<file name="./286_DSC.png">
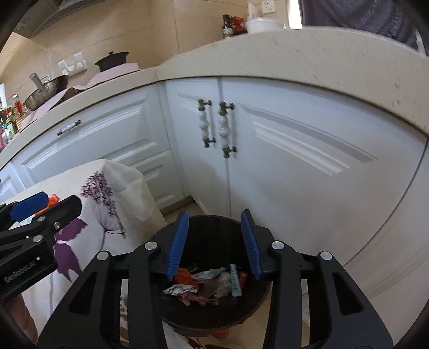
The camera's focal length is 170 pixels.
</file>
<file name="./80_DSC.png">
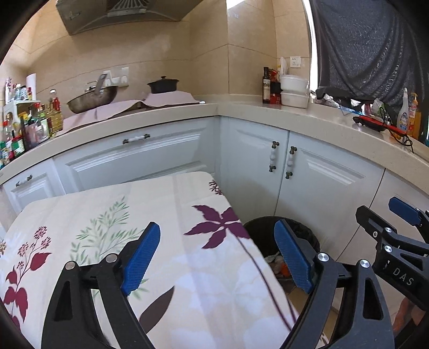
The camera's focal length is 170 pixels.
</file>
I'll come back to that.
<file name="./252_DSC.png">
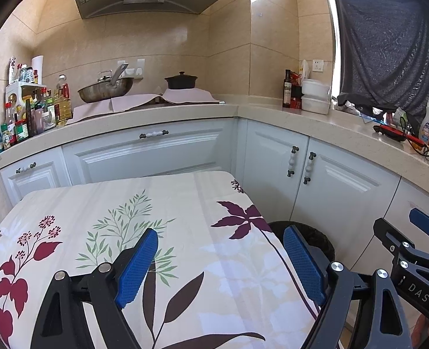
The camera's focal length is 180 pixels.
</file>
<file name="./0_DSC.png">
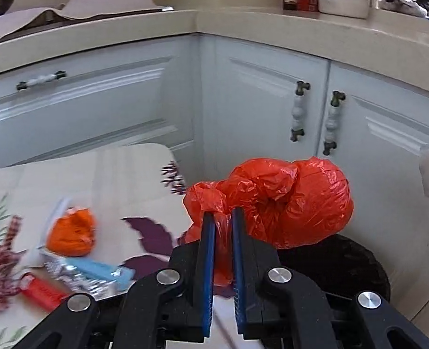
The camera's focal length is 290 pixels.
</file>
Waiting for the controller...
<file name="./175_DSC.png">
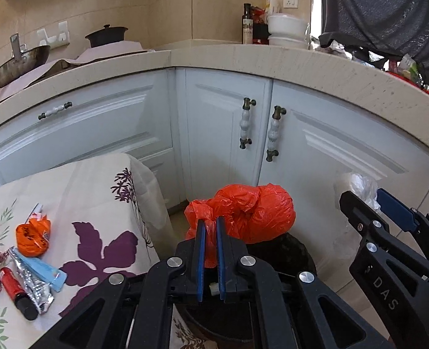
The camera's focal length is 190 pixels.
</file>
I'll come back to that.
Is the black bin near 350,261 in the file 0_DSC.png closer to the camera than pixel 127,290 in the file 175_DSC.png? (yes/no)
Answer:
No.
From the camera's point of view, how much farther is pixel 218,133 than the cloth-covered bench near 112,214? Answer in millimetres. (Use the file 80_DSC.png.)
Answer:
519 mm.
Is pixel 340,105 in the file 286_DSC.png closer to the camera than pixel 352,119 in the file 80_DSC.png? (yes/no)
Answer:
Yes.
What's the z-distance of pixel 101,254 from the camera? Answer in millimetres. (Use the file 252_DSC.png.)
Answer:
237 mm.
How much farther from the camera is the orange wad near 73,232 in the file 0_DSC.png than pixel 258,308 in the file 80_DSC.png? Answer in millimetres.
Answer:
74 mm.
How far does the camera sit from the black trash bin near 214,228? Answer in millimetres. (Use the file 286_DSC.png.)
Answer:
391 mm.
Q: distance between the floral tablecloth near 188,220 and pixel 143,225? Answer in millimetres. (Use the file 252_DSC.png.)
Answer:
90 mm.
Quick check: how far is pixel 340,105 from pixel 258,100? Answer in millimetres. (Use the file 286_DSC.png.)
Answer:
130 mm.
